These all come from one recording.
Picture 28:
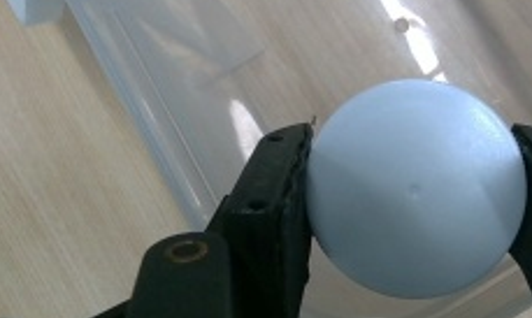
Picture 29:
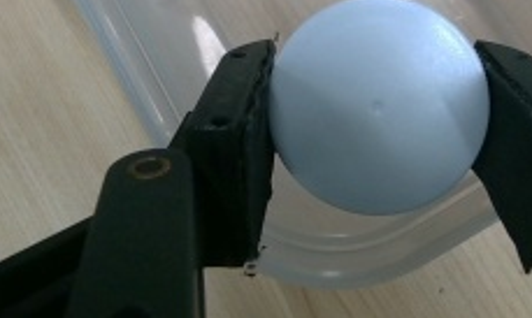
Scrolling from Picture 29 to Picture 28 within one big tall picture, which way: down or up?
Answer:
Up
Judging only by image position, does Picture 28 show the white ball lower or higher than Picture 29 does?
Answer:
Lower
